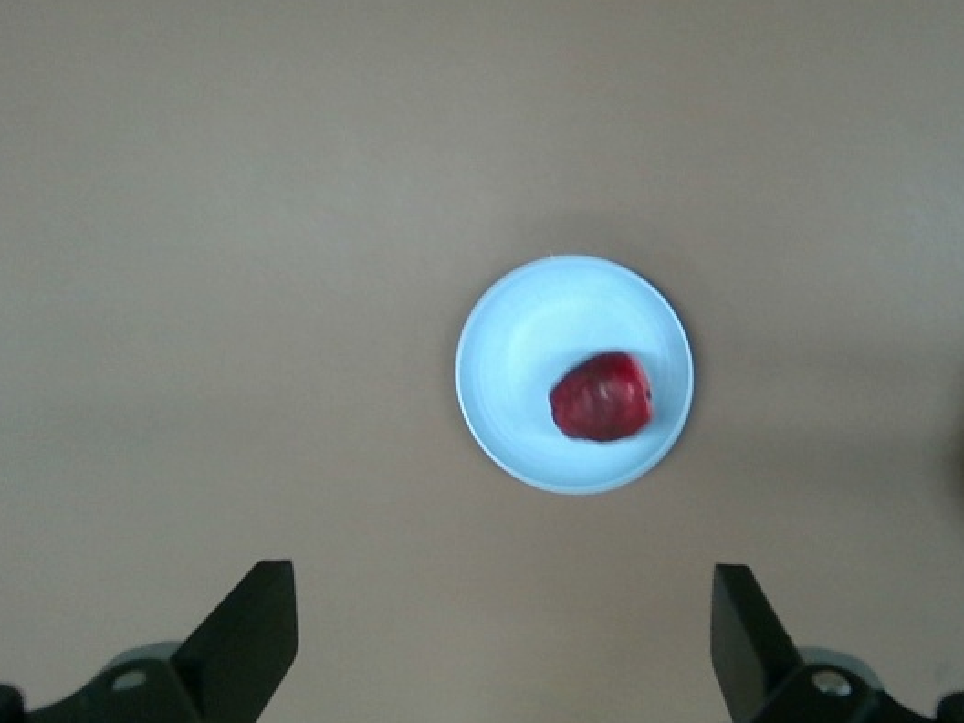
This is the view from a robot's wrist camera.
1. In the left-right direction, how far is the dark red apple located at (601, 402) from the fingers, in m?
Approximately 0.052m to the right.
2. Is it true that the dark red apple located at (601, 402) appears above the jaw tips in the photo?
Yes.
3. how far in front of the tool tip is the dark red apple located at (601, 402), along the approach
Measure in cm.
39.4cm.
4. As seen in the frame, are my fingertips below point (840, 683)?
No.
